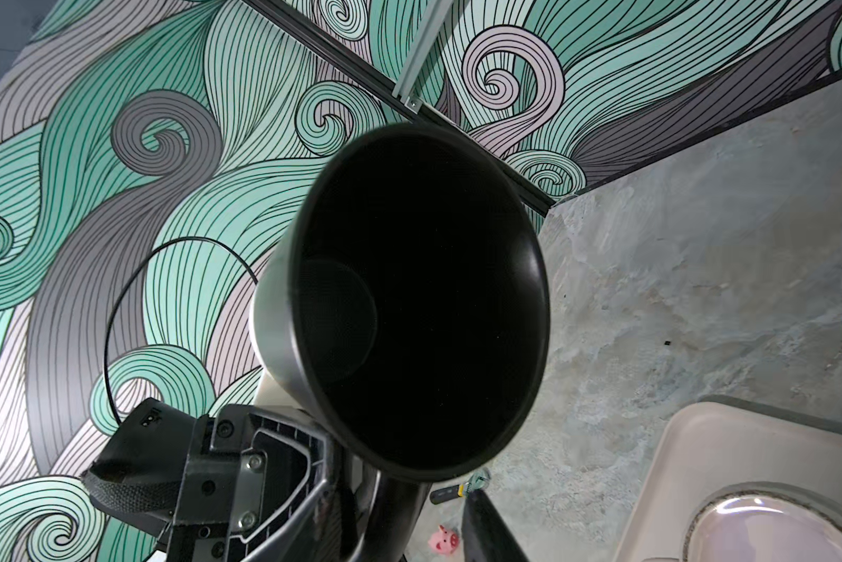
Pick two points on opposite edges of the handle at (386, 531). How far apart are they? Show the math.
Actual size ≈ 1.3 cm
Edge pixels: (366, 524), (408, 540)
Size in the image = √((408 - 366)² + (540 - 524)²) = 45 px
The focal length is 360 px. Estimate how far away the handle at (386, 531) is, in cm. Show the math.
Distance from the camera = focal length × actual size / size in the image = 360 × 1.3 / 45 = 10.4 cm
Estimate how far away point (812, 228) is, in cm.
31.4
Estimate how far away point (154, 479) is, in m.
0.208
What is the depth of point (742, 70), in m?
0.415
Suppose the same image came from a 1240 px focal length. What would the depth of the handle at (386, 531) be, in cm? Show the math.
Distance from the camera = focal length × actual size / size in the image = 1240 × 1.3 / 45 = 35.8 cm
